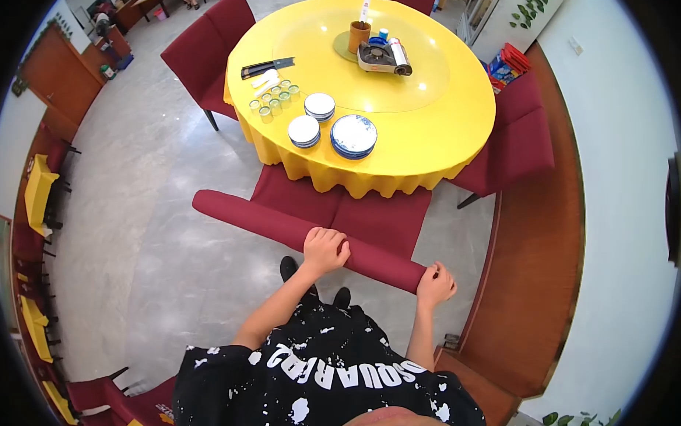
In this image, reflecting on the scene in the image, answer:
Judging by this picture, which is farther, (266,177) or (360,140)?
(266,177)

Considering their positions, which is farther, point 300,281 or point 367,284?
point 367,284

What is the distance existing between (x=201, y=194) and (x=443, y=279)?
72.8 centimetres

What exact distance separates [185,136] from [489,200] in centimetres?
271.1

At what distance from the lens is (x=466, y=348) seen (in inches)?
50.90

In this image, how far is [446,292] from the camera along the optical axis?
0.537 metres

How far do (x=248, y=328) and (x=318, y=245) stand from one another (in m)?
0.251

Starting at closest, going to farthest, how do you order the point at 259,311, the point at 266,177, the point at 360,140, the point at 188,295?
the point at 259,311
the point at 360,140
the point at 266,177
the point at 188,295

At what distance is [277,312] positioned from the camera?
1.477 feet

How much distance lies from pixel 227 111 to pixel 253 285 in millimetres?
1173

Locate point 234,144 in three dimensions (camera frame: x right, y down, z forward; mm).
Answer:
(-843, -541, 1617)

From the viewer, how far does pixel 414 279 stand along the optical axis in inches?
21.95

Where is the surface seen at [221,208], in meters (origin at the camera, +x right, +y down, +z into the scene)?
(-0.349, -0.014, 0.603)

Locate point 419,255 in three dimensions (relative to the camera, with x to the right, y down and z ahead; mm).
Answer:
(571, 309, 1560)

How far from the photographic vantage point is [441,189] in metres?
1.609

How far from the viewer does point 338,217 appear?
105.1 cm

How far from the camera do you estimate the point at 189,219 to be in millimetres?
1499

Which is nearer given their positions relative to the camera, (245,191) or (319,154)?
(319,154)

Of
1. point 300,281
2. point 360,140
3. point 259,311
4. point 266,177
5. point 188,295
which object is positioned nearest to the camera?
point 259,311

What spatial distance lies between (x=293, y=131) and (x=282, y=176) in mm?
376

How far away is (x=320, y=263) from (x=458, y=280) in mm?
1419

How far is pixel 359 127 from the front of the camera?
2.588ft

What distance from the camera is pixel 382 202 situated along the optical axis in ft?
3.344
